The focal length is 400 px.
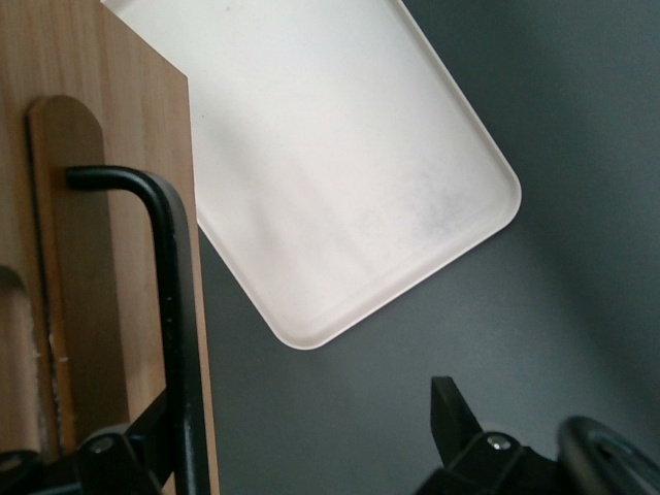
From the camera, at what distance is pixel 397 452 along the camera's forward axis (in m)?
0.400

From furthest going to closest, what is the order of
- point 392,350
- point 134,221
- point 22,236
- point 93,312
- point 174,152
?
point 392,350 > point 174,152 > point 134,221 > point 93,312 > point 22,236

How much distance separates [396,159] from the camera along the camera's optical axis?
37.1 cm

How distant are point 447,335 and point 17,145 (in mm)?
358

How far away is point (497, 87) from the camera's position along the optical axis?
35.9 centimetres

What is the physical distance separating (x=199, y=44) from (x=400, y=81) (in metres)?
0.191

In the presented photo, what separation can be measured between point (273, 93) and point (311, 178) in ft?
0.286

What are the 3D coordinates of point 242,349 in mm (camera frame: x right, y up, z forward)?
(-92, -102, 398)

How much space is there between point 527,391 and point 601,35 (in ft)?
1.098

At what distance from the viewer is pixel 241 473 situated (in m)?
0.413

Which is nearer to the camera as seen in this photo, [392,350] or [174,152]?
[174,152]

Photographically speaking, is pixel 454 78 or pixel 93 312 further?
pixel 454 78

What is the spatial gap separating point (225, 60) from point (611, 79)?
1.152ft

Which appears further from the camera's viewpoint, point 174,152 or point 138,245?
point 174,152

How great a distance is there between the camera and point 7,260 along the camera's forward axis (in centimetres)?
10.4

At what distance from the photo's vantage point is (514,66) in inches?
14.02

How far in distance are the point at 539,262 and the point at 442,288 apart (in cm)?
9.3

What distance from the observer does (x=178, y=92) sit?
0.672 ft

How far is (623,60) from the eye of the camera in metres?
0.350

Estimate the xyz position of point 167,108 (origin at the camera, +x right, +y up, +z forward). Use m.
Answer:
(-0.082, 0.068, 0.193)

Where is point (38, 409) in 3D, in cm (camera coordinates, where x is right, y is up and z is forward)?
(-8.2, -4.5, 10.9)

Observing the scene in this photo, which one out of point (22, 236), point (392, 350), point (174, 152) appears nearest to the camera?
point (22, 236)

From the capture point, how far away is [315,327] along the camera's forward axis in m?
0.390
